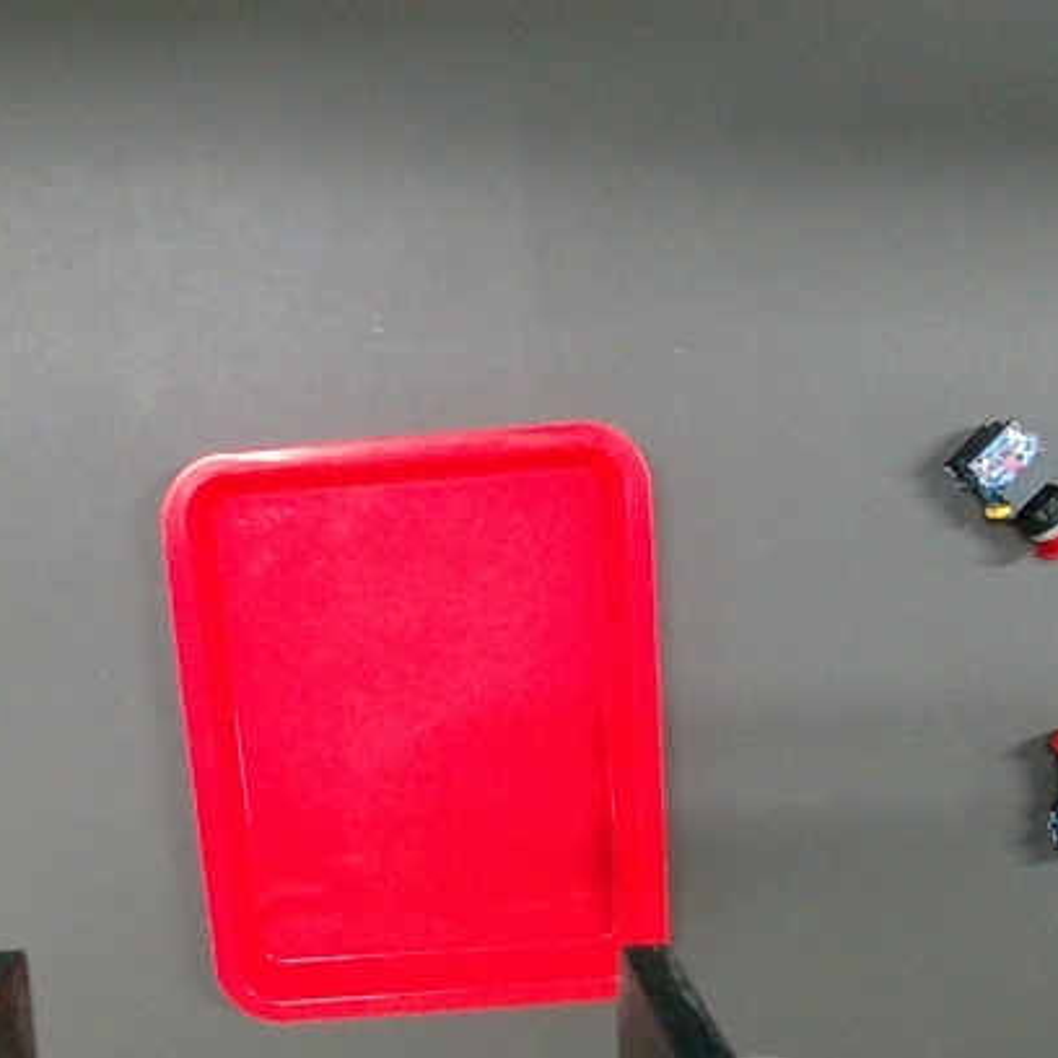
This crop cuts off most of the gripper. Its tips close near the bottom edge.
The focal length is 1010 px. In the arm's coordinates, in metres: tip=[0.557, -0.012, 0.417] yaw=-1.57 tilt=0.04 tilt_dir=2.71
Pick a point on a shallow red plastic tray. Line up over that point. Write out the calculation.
Shallow red plastic tray: at (416, 615)
Where the gripper would land: (387, 650)
Error right in the picture ≈ 0.016 m
Error up in the picture ≈ 0.020 m
Picture right, in the arm's axes = (cos(yaw), sin(yaw)) = (cos(-1.57), sin(-1.57)) = (0.001, -1.000)
Picture up, in the arm's axes = (-sin(yaw), cos(yaw)) = (1.000, 0.001)
Move = error right · picture right + error up · picture up = 0.016 · (0.001, -1.000) + 0.020 · (1.000, 0.001) = (0.020, -0.016) m
New position = tip + move = (0.557, -0.012) + (0.020, -0.016) = (0.577, -0.028) m
Length of the move = √(0.020² + (-0.016)²) = 0.026 m
Lined up to begin with (within 0.02 m)? 0.026 ≥ 0.02, so no
